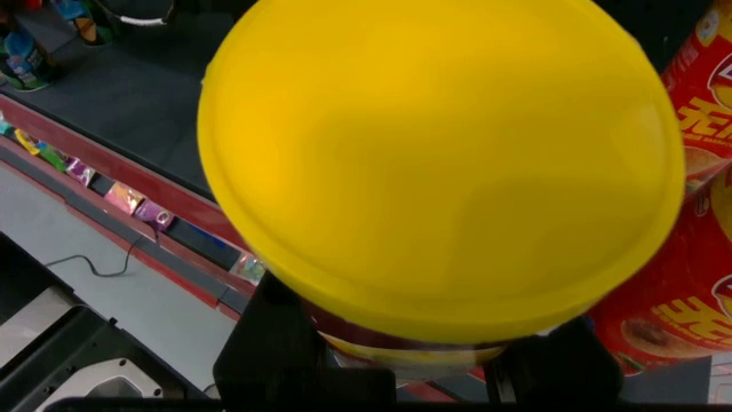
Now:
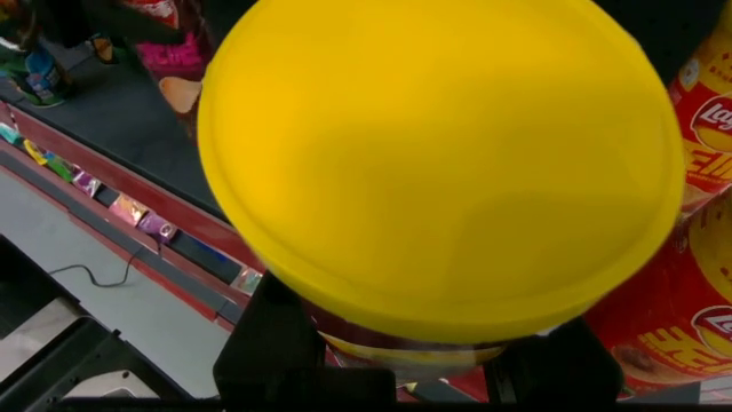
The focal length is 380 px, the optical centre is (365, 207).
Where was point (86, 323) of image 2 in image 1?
[80, 311]
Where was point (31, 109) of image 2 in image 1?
[16, 94]
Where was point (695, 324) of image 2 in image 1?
[716, 293]
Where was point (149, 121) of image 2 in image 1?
[137, 104]
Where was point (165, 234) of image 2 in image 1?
[162, 221]
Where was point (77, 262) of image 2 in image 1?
[76, 253]
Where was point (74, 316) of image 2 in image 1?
[69, 305]
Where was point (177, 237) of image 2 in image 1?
[174, 224]
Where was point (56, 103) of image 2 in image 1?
[40, 87]
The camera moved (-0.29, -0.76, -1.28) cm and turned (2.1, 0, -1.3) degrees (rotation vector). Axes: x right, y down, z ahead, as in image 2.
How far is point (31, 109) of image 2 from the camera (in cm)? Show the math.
Same point in image 1: (16, 94)
Lens distortion: small
With the camera's turn undone = (16, 94) rotated by (-2.1, 0, 1.3) degrees = (22, 101)
Disparity in x = 22 - 31 = -9 px, too small to triangulate
Depth ≈ 55.7 cm
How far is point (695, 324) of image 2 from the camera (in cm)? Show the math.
Same point in image 1: (716, 293)
Lens distortion: small
With the camera's turn undone = (716, 293) rotated by (-2.1, 0, 1.3) degrees = (717, 316)
Disparity in x = 717 - 695 = 22 px
Pixels from centre = 717 - 365 = 352 px
Depth = (focal length × move right - pixels from centre × move ahead) / disparity = (380 × (-0.29) - 352 × (-1.28)) / 22 = (-110.2 - (-450.56)) / 22 = 340.36 / 22 = 15.5 cm
